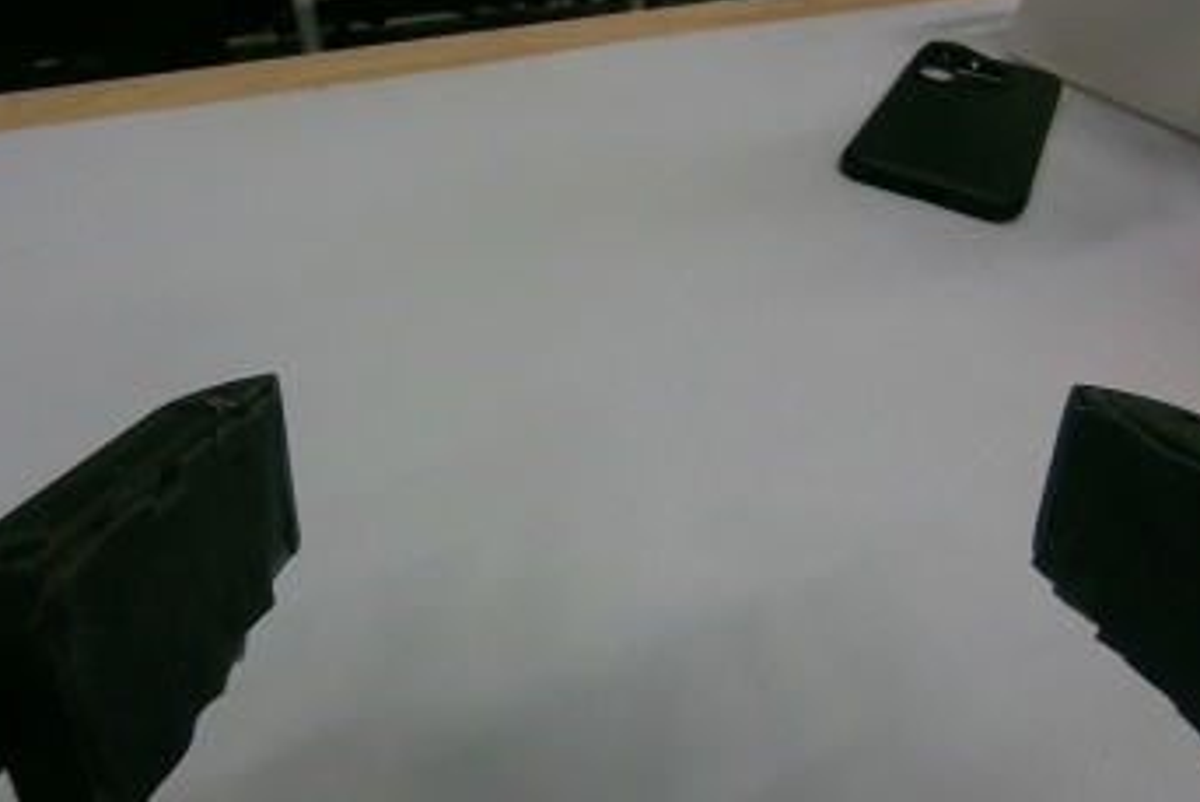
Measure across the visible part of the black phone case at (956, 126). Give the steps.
Actual span ≈ 7.3 cm
Edge pixels: (880, 103), (1040, 152)
Span in pixels = √((1040 - 880)² + (152 - 103)²) = 167 px
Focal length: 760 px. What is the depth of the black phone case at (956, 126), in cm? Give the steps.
Depth = focal length × actual span / span in pixels = 760 × 7.3 / 167 = 33.2 cm
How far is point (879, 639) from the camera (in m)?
0.172
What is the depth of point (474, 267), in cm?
26.5
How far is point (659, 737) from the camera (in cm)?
15.4
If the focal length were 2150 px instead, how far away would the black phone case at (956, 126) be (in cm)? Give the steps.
Depth = focal length × actual span / span in pixels = 2150 × 7.3 / 167 = 94.0 cm
